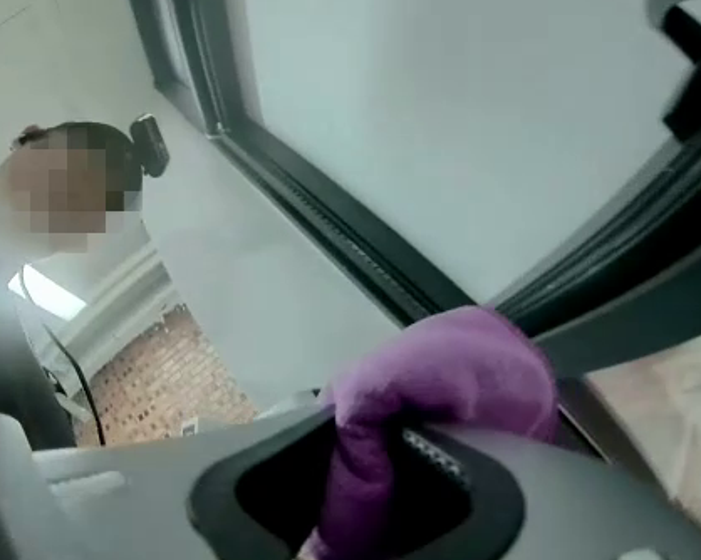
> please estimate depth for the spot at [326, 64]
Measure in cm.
30.7 cm
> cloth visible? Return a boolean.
true
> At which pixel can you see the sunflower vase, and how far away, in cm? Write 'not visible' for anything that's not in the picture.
not visible
